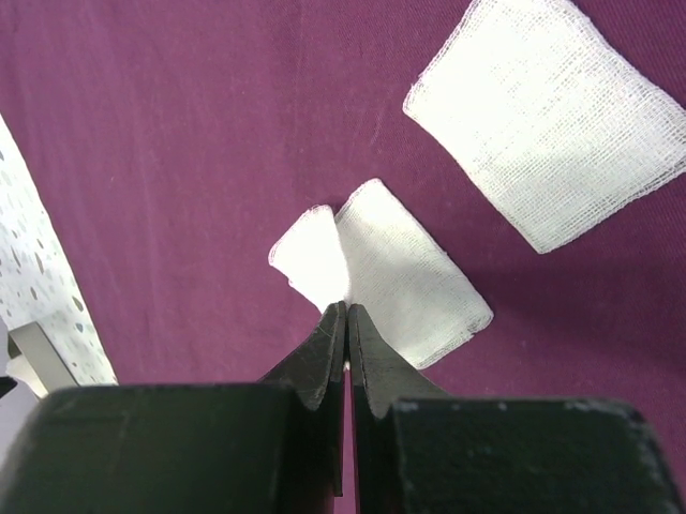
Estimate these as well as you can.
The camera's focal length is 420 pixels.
the spot at (164, 50) depth estimate (centimeters) ... 19.4
the spot at (304, 350) depth estimate (centimeters) ... 10.0
the spot at (77, 354) depth estimate (centimeters) ... 47.6
the spot at (353, 17) depth estimate (centimeters) ... 13.7
the spot at (636, 236) depth estimate (centimeters) ... 11.4
the spot at (616, 58) depth estimate (centimeters) ... 10.2
the spot at (602, 223) z distance from camera (centimeters) ... 11.8
